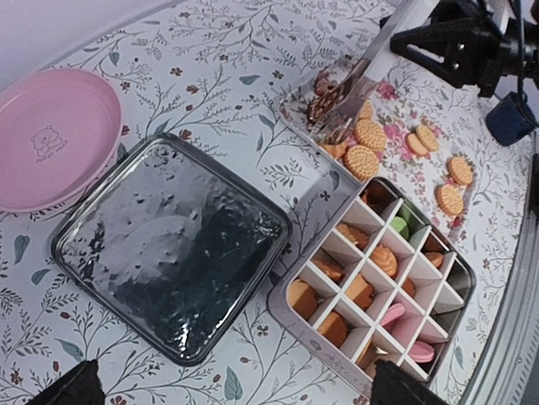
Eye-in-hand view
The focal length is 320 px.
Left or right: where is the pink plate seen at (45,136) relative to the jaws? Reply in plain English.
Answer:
Easy: left.
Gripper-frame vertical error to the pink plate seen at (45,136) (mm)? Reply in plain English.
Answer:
Roughly 38 millimeters up.
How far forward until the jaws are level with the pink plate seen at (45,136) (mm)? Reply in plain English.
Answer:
The pink plate seen at (45,136) is 270 millimeters ahead.
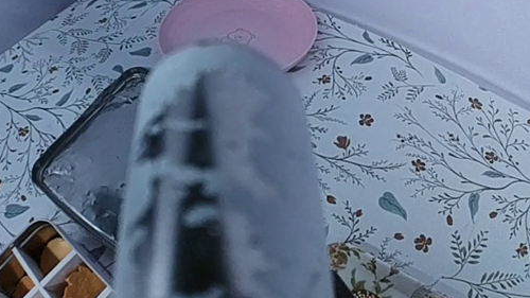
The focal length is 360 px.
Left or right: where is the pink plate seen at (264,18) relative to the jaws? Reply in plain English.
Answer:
Easy: right.
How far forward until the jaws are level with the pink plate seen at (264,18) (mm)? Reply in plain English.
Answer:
The pink plate seen at (264,18) is 416 millimeters ahead.
